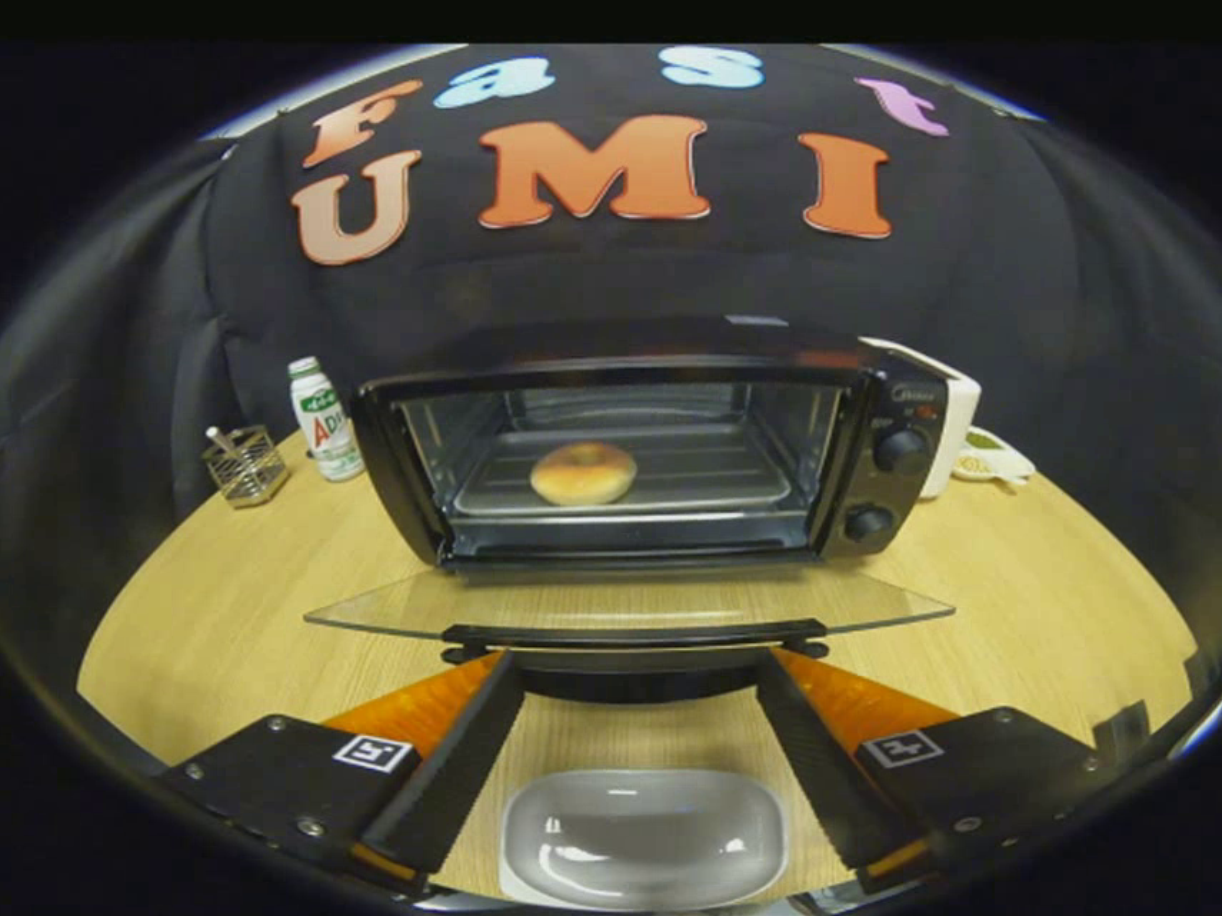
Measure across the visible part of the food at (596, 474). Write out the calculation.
Real span ≈ 7.3 cm
Edge pixels: (530, 474), (635, 474)
Apparent span = 635 − 530 = 105 px
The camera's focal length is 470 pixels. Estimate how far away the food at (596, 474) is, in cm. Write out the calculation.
Distance from the camera = focal length × real span / apparent span = 470 × 7.3 / 105 = 32.7 cm
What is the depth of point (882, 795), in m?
0.060
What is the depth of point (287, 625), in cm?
30.0
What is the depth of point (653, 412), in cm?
46.9
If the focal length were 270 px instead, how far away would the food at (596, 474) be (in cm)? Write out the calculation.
Distance from the camera = focal length × real span / apparent span = 270 × 7.3 / 105 = 18.8 cm
